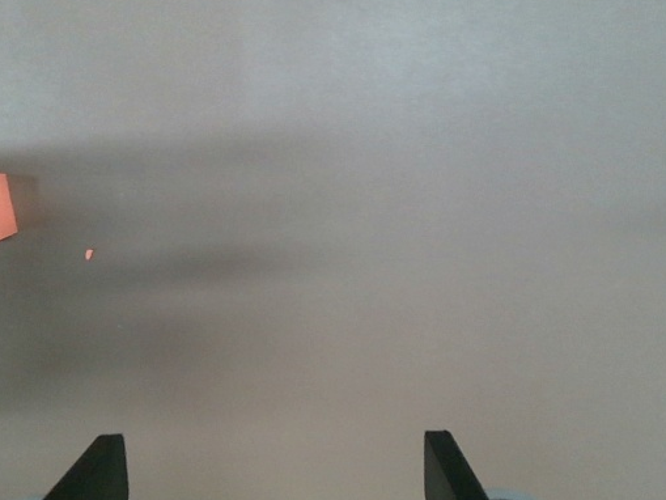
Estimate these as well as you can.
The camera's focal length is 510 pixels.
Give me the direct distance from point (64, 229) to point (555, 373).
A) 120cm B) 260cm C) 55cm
C
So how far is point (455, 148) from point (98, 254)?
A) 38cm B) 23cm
A
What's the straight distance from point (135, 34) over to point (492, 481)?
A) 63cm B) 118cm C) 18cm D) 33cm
A
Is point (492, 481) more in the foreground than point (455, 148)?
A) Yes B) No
B
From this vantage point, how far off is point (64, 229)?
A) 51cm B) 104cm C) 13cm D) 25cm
A
